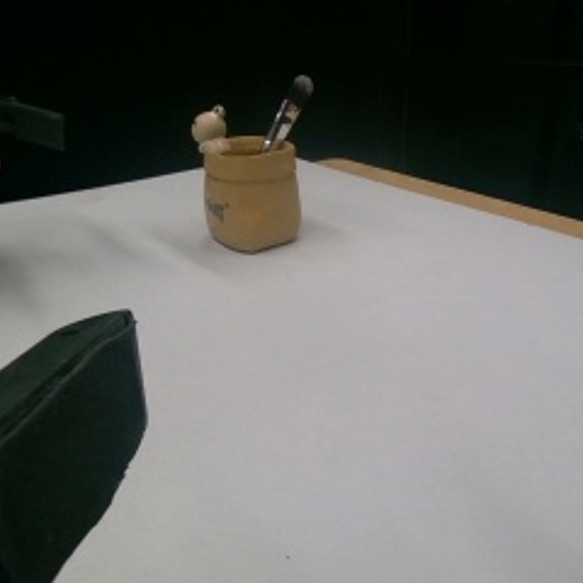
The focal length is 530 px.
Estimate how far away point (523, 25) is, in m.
1.441
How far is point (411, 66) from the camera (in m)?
1.347
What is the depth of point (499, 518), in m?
0.196
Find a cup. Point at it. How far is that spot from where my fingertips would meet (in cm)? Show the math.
Where the fingertips would meet: at (393, 322), depth ~ 11.2 cm
Cup: at (253, 207), depth ~ 40.5 cm
Forward = object depth - fingertip depth = 40.5 - 11.2 = 29.3 cm
Right of the fingertips ~ -8.3 cm
Down from the fingertips ~ -7.0 cm
Distance = sqrt(forward**2 + right**2 + down**2) = sqrt(29.3**2 + (-8.3)**2 + (-7.0)**2) = 31.2 cm
